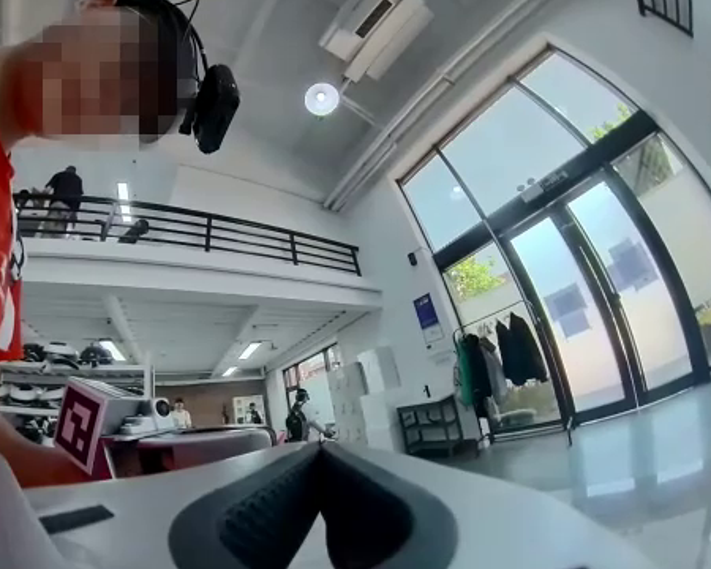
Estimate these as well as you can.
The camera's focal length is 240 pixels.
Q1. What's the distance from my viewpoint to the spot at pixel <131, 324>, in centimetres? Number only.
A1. 265.0

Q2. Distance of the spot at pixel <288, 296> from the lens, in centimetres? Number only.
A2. 285.6

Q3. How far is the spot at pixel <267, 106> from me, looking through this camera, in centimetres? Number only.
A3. 345.6

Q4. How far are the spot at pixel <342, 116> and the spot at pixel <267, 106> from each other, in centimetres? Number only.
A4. 131.1

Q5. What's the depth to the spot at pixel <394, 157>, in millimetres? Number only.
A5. 3874

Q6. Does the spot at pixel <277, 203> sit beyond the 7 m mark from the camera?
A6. no

